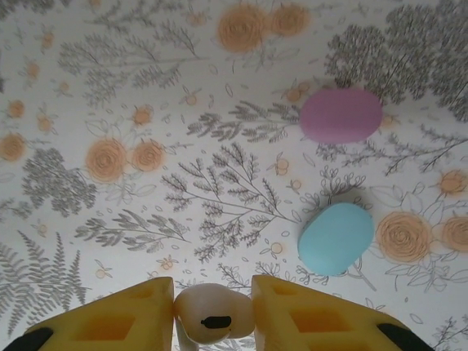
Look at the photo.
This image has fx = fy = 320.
Prompt: What's the end-to-end length of the earbud? Use inches. Number only.
Response: 0.9

Prompt: Could you estimate how far the earbud is from the camera? Use inches. Number only.
Response: 3.3

